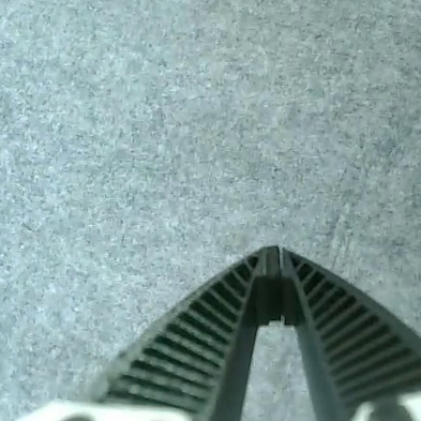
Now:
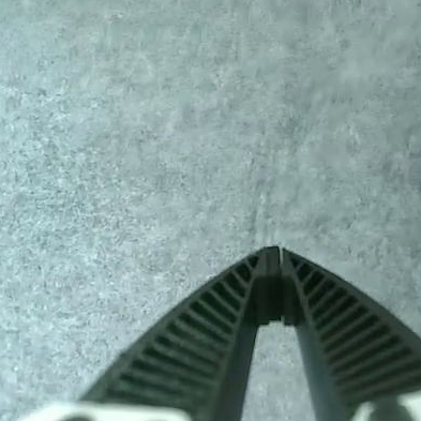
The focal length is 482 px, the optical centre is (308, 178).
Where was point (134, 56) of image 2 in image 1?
[254, 48]
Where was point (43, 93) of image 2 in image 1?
[163, 64]
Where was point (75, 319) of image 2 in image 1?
[143, 277]
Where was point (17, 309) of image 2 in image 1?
[91, 254]
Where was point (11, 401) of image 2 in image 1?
[64, 339]
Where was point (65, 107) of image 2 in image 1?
[181, 81]
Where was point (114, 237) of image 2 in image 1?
[197, 210]
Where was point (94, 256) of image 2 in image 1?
[175, 223]
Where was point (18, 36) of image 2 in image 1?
[152, 7]
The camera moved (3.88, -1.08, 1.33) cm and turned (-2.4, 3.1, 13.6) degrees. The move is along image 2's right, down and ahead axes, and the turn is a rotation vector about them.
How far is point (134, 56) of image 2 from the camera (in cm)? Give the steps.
In image 1: (254, 48)
Lens distortion: small
Without the rotation = (254, 48) rotated by (2.4, -3.1, -13.6) degrees = (195, 45)
Disparity in x = 195 - 134 = 61 px
Pixels from centre = 195 - 308 = -113 px
Depth = (focal length · move right - pixels from centre · move ahead) / disparity = (482 · 3.88 - (-113) · 1.33) / 61 = (1870.16 - (-150.29)) / 61 = 2020.45 / 61 = 33.1 cm
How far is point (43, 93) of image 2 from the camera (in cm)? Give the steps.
In image 1: (163, 64)
Lens distortion: small
Without the rotation = (163, 64) rotated by (2.4, -3.1, -13.6) degrees = (107, 82)
Disparity in x = 107 - 43 = 64 px
Pixels from centre = 107 - 308 = -201 px
Depth = (focal length · move right - pixels from centre · move ahead) / disparity = (482 · 3.88 - (-201) · 1.33) / 64 = (1870.16 - (-267.33)) / 64 = 2137.49 / 64 = 33.4 cm
